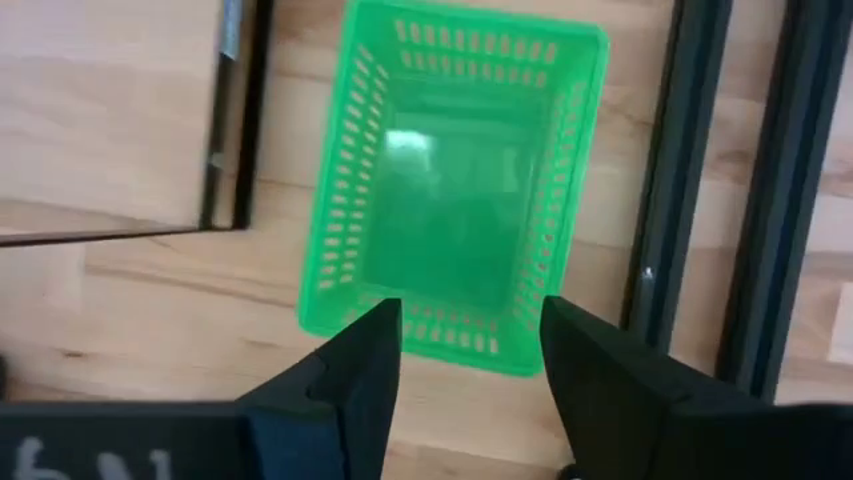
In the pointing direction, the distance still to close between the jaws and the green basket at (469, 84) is 163 millimeters.
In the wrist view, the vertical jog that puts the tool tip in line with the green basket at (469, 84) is 53 millimeters up.
